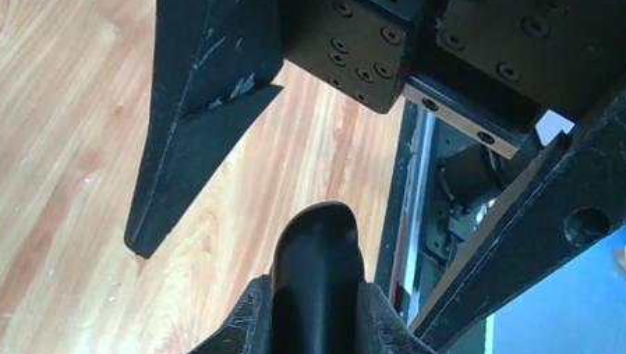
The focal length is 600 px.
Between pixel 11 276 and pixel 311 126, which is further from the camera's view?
pixel 311 126

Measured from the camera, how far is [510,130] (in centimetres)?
18.1

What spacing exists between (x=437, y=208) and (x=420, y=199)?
2.5 cm

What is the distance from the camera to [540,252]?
5.10 inches

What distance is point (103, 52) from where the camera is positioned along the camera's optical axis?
1.508ft

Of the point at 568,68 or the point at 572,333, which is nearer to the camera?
the point at 568,68

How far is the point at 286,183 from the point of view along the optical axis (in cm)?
52.4

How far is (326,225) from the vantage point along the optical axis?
0.509ft

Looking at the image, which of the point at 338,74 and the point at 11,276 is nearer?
the point at 338,74

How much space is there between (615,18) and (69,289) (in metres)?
0.349

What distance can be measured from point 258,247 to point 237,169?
6.7cm

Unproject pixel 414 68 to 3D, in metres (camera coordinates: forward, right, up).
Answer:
(0.182, 0.030, 0.032)

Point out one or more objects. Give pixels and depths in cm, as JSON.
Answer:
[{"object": "glossy black charging case", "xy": [318, 300], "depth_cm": 14.1}]

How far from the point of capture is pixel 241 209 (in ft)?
1.580

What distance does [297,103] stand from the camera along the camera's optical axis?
572mm

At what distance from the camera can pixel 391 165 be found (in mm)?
626

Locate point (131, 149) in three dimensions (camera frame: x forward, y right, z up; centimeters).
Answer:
(44.1, -13.1, 1.9)
